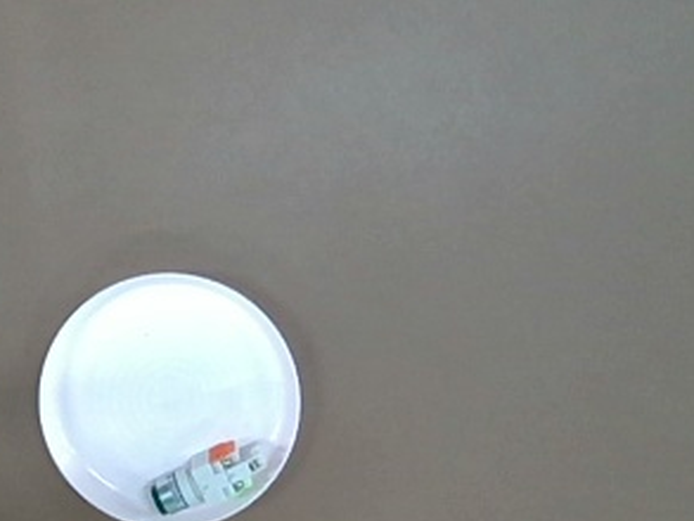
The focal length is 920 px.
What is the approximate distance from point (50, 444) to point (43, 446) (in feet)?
0.069

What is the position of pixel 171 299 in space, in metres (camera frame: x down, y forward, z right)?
(0.027, 0.638, -0.124)

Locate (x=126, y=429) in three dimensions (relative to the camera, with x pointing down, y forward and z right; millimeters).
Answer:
(122, 641, -159)

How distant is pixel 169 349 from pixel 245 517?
0.137 m

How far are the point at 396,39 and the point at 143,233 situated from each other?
0.721ft

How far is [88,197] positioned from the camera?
24.98 inches

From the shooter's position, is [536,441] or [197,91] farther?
[536,441]

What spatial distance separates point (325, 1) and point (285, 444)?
30.8cm

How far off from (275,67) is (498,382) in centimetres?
27.3

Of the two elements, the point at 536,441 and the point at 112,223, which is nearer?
the point at 112,223

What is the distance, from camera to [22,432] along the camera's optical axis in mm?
635

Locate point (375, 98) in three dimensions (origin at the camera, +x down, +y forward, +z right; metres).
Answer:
(-0.111, 0.657, 0.017)

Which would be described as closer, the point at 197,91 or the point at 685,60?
the point at 197,91

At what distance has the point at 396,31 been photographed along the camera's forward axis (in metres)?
0.657

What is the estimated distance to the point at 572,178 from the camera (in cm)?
67.8

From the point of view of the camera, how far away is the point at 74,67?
24.78 inches

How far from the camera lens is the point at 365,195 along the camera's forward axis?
65.9 cm

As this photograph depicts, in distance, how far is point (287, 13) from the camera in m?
0.647

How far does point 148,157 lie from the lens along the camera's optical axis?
639mm

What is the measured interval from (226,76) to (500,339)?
0.268 m

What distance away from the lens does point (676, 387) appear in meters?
0.694
